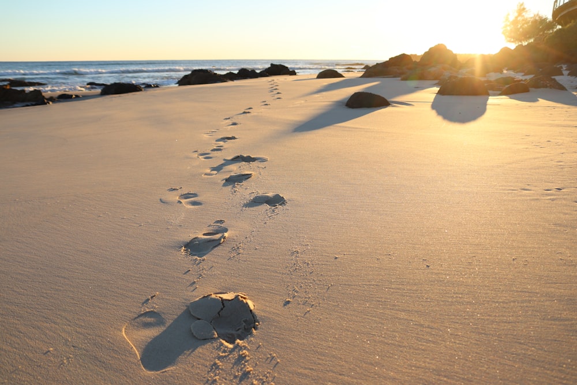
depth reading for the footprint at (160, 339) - 34 in.
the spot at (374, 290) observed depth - 38 in.
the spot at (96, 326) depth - 36 in.
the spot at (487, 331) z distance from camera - 34 in.
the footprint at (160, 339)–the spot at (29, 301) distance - 14 in.
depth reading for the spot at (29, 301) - 38 in.
